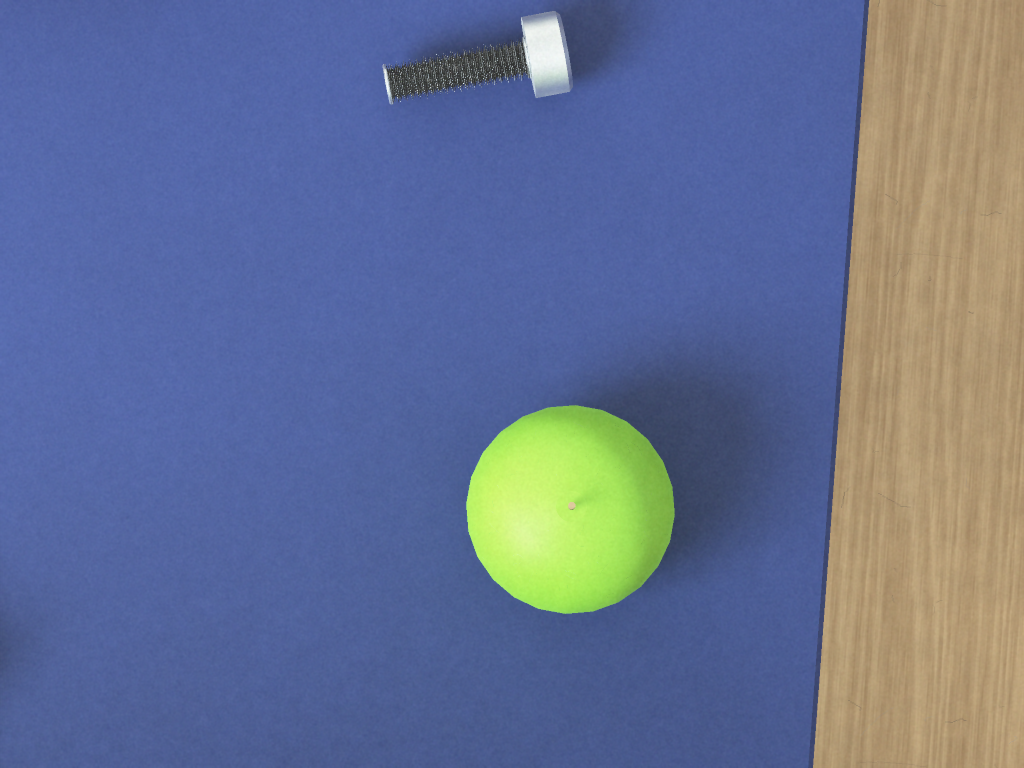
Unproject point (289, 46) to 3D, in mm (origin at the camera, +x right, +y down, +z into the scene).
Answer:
(-84, -127, 1026)

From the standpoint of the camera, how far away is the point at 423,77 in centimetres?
100.2

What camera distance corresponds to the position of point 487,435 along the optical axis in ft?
3.325

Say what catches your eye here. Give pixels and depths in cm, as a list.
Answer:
- bolt (527, 57): 100.1 cm

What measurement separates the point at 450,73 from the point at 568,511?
6.90 inches

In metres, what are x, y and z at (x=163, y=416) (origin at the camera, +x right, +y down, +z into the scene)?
(-0.130, 0.012, 1.015)

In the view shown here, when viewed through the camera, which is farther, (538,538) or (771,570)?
(771,570)

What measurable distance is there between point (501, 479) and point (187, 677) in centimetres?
15.0

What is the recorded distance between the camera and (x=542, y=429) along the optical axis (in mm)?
956

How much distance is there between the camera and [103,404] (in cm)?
101.6

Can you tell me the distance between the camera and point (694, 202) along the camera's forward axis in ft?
3.345

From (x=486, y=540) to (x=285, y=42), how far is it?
211 millimetres

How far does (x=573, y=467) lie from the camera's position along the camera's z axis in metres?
0.945

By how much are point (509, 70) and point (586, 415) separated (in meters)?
0.137

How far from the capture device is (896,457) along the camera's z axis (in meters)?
1.704

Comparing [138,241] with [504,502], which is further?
[138,241]

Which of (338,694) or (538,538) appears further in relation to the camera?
(338,694)

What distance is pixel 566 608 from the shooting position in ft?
3.155
